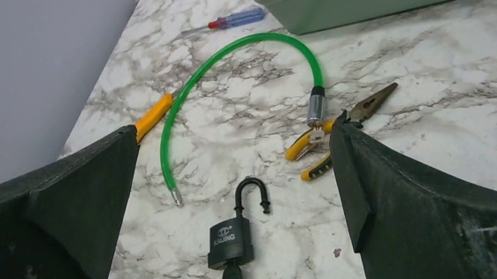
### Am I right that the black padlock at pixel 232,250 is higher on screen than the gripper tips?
no

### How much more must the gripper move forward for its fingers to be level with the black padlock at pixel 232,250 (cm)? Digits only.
3.3

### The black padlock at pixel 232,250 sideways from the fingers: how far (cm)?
left: 1.4

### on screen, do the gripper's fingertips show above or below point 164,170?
above

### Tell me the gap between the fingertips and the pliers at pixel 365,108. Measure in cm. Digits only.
31.4

